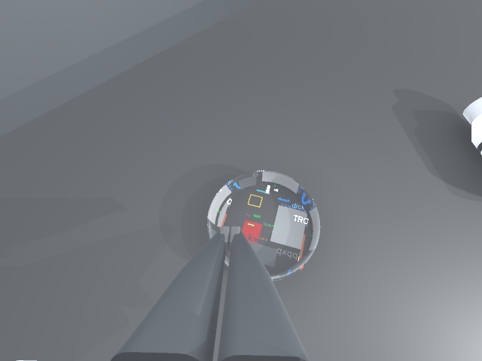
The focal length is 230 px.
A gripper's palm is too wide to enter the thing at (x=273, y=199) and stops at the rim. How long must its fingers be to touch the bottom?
about 1.6 centimetres

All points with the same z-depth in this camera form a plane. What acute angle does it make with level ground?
about 28 deg

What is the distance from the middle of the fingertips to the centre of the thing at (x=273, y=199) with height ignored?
about 2.7 centimetres

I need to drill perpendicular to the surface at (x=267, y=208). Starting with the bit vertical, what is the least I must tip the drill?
about 0 deg

